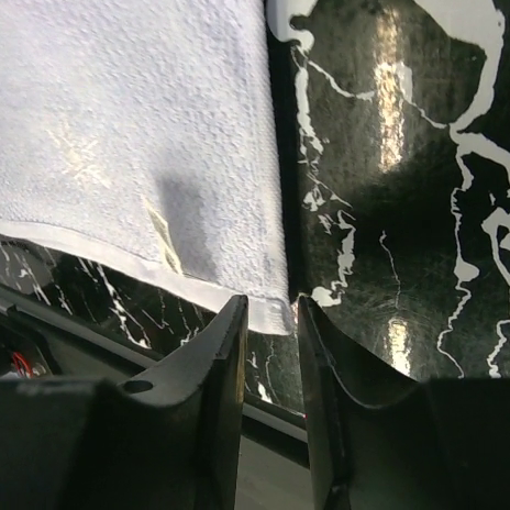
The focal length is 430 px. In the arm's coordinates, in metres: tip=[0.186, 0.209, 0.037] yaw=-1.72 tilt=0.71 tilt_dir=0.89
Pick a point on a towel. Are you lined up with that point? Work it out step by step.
Towel: at (104, 106)
Going straight down, the gripper lands at: (310, 274)
Error right in the image ≈ -0.085 m
Error up in the image ≈ 0.056 m
Image right, in the arm's axes = (cos(yaw), sin(yaw)) = (cos(-1.72), sin(-1.72)) = (-0.149, -0.989)
Image up, in the arm's axes = (-sin(yaw), cos(yaw)) = (0.989, -0.149)
Move = error right × image right + error up × image up = -0.085 × (-0.149, -0.989) + 0.056 × (0.989, -0.149) = (0.068, 0.076) m
Target = tip + move = (0.186, 0.209) + (0.068, 0.076) = (0.254, 0.285) m
Length of the move = √(0.068² + 0.076²) = 0.102 m
Lined up (within 0.02 m)? 0.102 ≥ 0.02, so no
